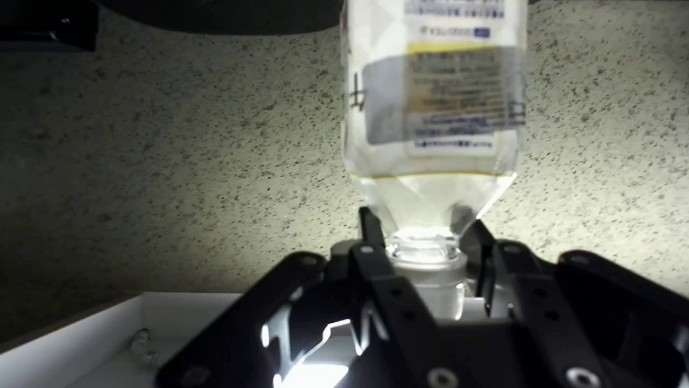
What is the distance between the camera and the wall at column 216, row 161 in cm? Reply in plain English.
44.7 cm or so.
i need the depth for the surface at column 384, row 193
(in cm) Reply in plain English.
Its depth is about 14.1 cm.
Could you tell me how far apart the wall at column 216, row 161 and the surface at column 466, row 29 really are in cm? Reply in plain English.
That's roughly 36.9 cm.
